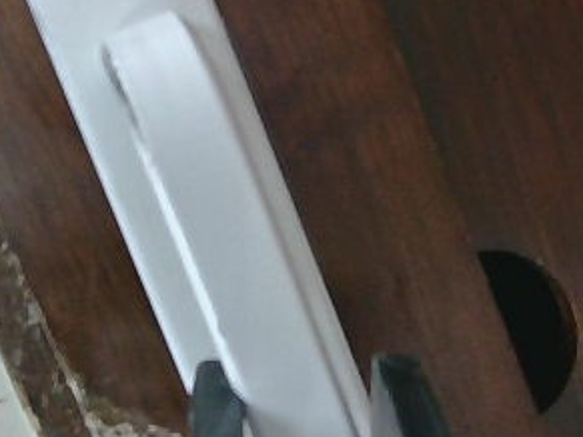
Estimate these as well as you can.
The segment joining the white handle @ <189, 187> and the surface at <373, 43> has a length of 0.061 metres.
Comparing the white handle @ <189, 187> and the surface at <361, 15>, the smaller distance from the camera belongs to the white handle @ <189, 187>.
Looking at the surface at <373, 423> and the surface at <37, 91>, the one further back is the surface at <37, 91>.
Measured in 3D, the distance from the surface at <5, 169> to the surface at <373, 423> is 0.086 metres.
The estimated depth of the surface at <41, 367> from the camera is 0.187 metres.
